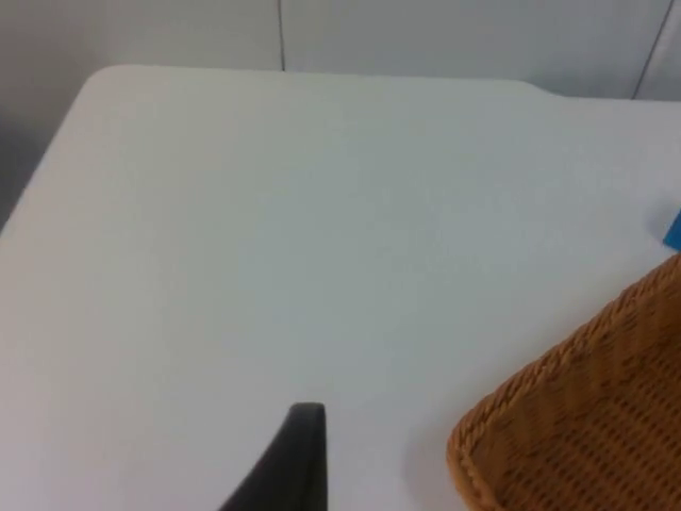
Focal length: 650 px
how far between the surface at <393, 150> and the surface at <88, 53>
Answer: approx 36.9 cm
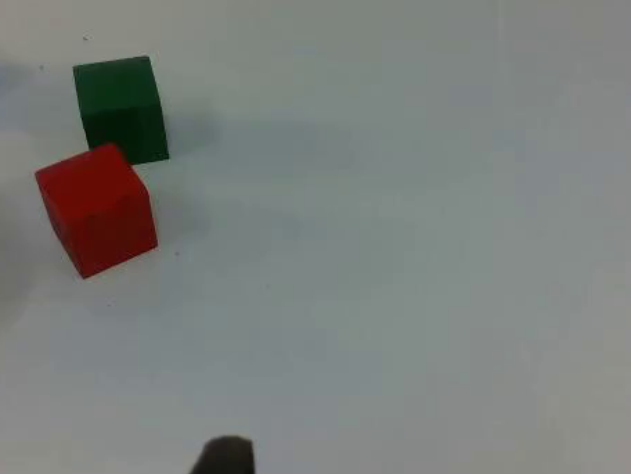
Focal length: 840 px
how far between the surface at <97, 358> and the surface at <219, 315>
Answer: approx 7.1 cm
